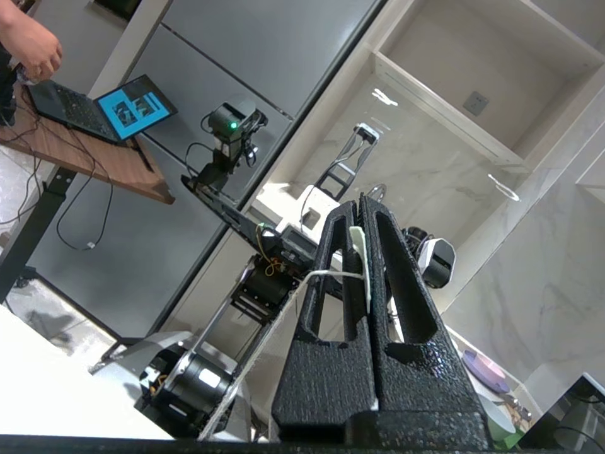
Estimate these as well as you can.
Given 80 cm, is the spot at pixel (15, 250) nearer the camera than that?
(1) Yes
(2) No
2
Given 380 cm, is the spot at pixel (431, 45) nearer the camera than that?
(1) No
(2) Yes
2
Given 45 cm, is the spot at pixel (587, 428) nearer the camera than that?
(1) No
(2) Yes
1
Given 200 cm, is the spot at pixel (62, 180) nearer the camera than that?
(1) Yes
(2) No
1
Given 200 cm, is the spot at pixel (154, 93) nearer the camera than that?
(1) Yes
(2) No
1
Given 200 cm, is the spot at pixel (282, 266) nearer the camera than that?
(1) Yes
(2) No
1
